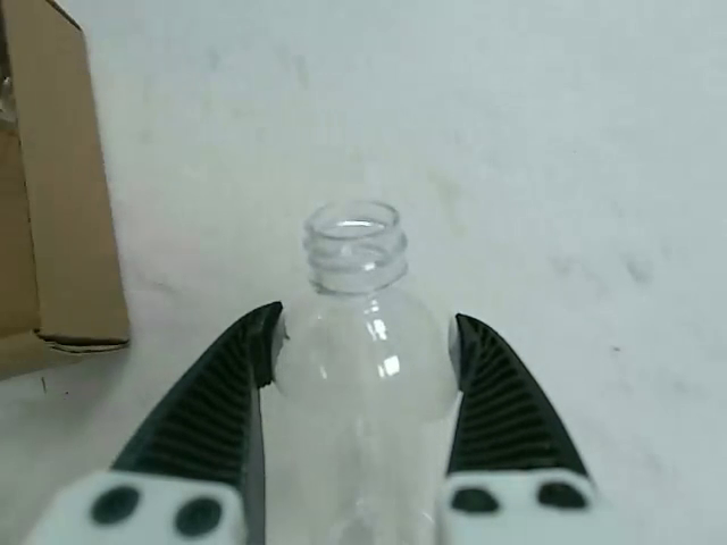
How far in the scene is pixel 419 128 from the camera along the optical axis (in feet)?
0.738

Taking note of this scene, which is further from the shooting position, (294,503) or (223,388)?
(294,503)

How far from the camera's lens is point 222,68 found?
9.54 inches

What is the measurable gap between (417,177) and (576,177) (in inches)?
2.58

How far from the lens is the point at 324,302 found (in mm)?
209

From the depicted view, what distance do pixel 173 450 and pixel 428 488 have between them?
5.15 inches

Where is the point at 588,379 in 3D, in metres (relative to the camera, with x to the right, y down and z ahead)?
(0.081, 0.040, 0.194)

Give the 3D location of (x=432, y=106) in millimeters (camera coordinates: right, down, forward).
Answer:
(26, -74, 227)

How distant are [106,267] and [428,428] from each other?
14.7cm

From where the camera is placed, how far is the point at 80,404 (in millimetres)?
219

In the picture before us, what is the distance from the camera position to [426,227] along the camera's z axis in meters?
0.215

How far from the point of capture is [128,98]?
9.62 inches

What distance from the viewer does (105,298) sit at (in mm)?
208

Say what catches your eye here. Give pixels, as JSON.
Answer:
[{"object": "clear bottle", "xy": [358, 363]}]

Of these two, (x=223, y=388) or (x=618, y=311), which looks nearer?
(x=223, y=388)

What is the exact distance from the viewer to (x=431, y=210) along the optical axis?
21.6 centimetres

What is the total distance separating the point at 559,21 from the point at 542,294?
0.125m
